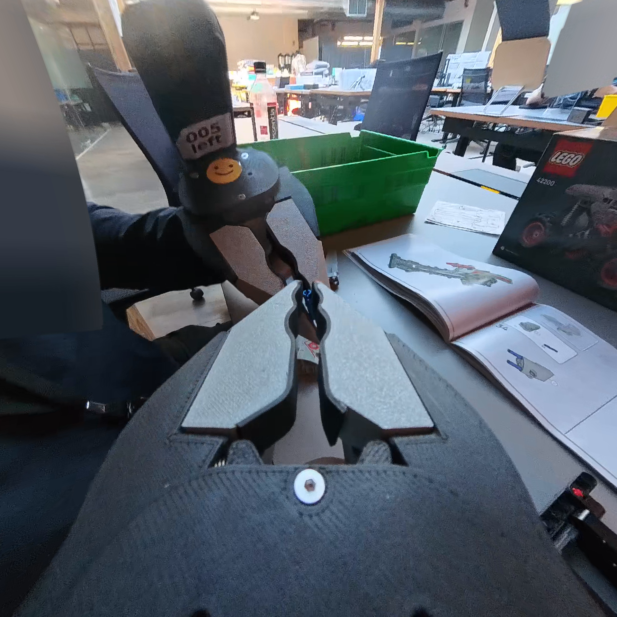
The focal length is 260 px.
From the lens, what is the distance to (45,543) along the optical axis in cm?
15.6

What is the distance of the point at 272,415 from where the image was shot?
6.8cm

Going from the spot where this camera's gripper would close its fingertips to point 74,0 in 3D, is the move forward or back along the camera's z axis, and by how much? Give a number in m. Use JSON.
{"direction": "forward", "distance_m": 3.976}

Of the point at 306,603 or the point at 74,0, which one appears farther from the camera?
the point at 74,0

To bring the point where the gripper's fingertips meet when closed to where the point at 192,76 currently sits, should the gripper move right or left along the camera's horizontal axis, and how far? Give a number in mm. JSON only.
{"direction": "left", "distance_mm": 60}

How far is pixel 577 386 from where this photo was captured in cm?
20.5

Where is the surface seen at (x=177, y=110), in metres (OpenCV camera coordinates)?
(-0.074, -0.113, 0.147)

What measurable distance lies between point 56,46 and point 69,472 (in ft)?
22.998

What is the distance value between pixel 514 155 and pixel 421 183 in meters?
2.064

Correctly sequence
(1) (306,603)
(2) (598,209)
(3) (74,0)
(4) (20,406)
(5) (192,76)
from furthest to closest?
(3) (74,0) > (2) (598,209) > (4) (20,406) > (5) (192,76) > (1) (306,603)

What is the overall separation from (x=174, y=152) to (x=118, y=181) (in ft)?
10.142

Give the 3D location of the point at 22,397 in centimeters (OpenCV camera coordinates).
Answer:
(-20.4, 6.3, 18.4)

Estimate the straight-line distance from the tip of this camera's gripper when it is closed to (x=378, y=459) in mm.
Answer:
108

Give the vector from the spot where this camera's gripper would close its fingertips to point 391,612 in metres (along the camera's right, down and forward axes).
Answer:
(0.012, 0.057, -0.116)

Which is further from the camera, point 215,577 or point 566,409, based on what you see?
point 566,409

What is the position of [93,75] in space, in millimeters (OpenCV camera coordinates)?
(-697, -756, 840)

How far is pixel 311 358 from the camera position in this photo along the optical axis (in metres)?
0.220

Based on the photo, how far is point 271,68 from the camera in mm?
4939

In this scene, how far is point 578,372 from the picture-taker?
8.42 inches

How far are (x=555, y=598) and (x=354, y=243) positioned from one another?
0.384 m

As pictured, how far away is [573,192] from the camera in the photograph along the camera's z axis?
26.9 centimetres

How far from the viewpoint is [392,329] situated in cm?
25.9

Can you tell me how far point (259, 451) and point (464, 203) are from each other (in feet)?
1.925

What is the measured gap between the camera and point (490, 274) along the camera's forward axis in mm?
282

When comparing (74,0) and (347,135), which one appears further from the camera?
(74,0)

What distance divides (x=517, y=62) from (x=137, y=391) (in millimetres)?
2445

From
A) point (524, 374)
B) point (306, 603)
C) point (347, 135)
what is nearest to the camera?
point (306, 603)
